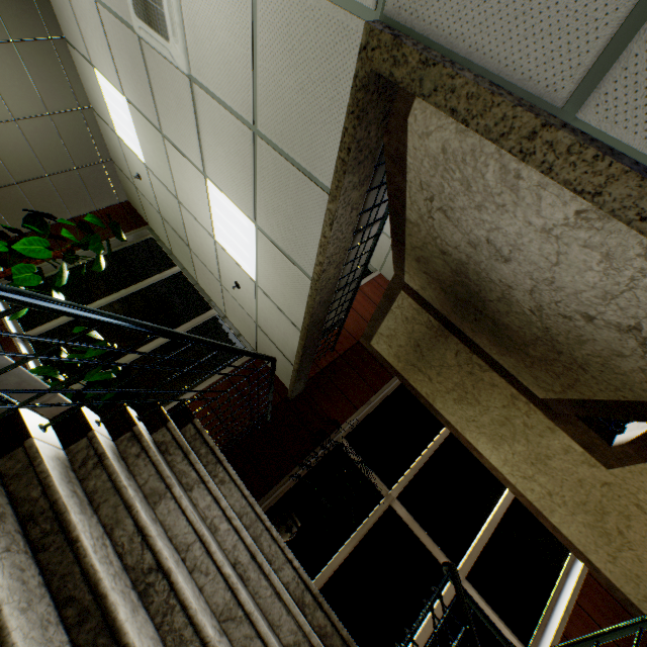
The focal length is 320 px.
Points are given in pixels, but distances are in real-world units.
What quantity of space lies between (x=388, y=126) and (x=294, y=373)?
345cm

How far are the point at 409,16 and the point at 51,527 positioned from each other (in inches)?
111

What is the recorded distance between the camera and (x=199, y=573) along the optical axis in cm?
191

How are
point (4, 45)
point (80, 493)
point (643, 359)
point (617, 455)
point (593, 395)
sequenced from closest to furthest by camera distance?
1. point (80, 493)
2. point (643, 359)
3. point (593, 395)
4. point (617, 455)
5. point (4, 45)

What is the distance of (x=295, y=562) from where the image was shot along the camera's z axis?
2.46m

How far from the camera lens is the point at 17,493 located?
151 centimetres

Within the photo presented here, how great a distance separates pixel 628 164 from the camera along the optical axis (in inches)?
44.9

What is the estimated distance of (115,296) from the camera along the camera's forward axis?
20.6 feet

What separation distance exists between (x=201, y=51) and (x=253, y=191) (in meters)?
1.13

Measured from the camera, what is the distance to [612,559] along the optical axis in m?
4.52

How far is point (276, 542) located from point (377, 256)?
20.0 feet

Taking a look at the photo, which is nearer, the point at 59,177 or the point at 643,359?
the point at 643,359

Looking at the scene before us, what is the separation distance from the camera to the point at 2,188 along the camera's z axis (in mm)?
5844

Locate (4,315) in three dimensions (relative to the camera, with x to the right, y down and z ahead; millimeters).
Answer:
(-1187, -28, 1204)

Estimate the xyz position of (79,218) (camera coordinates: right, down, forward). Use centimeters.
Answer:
(-530, -227, 702)

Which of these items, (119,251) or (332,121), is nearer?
(332,121)

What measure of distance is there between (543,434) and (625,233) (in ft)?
12.3

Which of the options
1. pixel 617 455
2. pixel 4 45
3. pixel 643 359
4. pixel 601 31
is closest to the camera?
pixel 601 31

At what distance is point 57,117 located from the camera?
5676mm

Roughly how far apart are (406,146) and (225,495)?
295cm

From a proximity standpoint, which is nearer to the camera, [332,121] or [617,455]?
[332,121]

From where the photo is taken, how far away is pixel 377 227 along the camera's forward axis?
394 cm

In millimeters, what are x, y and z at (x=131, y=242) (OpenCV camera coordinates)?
(-4217, -1791, 7121)
